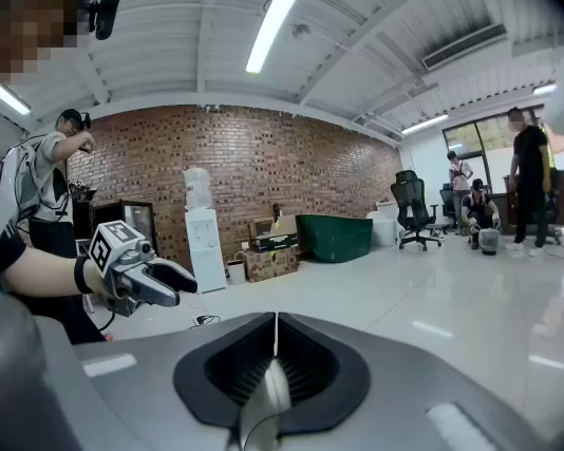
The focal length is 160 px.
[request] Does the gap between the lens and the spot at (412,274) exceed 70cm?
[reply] Yes.
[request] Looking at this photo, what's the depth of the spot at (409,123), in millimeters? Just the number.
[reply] 3274
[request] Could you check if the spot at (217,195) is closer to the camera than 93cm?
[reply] No.
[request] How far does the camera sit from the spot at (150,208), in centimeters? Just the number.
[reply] 149.1
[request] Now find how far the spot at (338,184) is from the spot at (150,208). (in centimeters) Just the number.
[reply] 289.3
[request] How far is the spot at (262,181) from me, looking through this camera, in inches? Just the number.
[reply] 86.7
